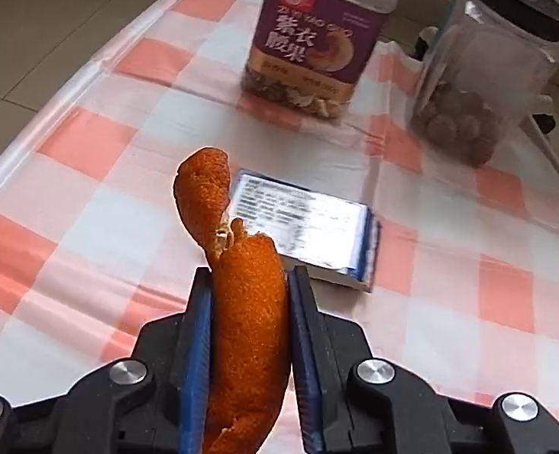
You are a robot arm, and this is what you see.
- Depth difference? the spot at (418, 274) vs. the spot at (262, 387). I need it in cm.
- about 22.4 cm
- What distance is the spot at (313, 110) from the camera at (cm)?
- about 39.2 cm
- Could you work out the distance between the spot at (262, 387) and the spot at (418, 274) (cm)?
- about 24.6 cm
- Which is nearer to the camera, would you say: the spot at (8, 380) or the spot at (340, 76)?
- the spot at (8, 380)
- Is it more than 4 cm from the camera to the spot at (458, 447)?
- yes
